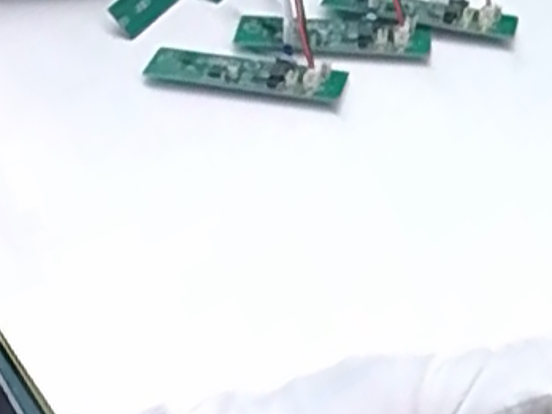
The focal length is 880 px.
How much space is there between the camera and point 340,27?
38.3 centimetres

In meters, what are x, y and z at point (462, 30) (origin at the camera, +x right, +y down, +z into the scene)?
(0.079, -0.075, 0.377)

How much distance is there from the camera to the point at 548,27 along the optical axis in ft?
1.581

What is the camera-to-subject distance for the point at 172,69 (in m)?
0.374

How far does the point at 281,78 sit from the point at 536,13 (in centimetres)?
19.2

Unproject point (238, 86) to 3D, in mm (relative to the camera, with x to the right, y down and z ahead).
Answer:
(-15, -49, 360)

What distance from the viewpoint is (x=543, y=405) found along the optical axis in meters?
0.189

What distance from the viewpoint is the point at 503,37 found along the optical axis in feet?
1.246

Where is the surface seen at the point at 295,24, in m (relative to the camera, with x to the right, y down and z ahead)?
(0.008, -0.076, 0.365)

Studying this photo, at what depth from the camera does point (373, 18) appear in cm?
38.1

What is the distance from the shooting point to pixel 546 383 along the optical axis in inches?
7.42

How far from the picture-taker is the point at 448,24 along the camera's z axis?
381 millimetres

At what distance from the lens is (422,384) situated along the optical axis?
191 millimetres

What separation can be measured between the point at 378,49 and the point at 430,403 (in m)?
0.215
